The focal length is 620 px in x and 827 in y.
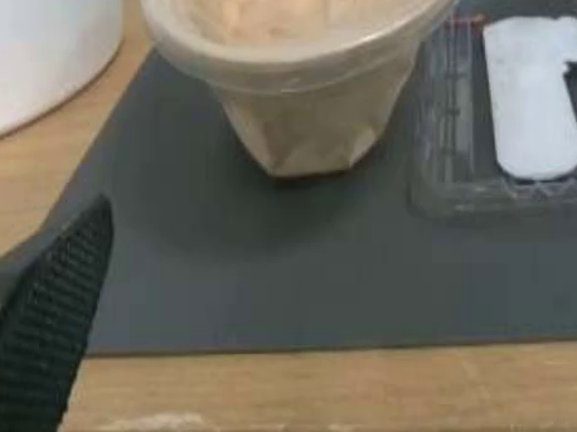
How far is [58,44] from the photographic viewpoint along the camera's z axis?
34.6 centimetres

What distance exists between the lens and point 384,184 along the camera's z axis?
0.258 meters

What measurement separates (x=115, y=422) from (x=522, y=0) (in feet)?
0.936

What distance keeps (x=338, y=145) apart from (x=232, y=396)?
0.092 metres

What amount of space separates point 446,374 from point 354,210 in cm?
7.5

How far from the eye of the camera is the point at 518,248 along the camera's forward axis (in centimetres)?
21.8

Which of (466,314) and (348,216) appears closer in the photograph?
(466,314)

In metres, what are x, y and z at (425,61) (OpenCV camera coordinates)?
(0.072, -0.061, 0.318)

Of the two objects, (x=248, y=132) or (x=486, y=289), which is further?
(x=248, y=132)

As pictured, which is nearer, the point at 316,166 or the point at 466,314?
the point at 466,314

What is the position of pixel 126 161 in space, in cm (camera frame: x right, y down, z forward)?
(-7.9, -2.0, 30.6)

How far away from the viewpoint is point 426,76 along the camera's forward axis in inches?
12.11

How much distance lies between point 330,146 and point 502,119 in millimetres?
81

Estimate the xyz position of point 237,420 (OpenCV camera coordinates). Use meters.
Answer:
(-0.015, 0.045, 0.189)

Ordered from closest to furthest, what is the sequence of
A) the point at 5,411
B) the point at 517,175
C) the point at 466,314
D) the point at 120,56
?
1. the point at 5,411
2. the point at 466,314
3. the point at 517,175
4. the point at 120,56

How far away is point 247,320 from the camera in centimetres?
21.7

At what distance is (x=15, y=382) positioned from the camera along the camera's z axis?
8.8 centimetres

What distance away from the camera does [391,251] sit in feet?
0.751

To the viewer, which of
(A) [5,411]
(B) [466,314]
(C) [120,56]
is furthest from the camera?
(C) [120,56]

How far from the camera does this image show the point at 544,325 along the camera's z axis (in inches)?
7.61

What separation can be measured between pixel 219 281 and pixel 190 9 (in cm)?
9.7

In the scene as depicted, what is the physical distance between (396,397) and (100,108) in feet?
0.777

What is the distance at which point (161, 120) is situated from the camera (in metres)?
0.331
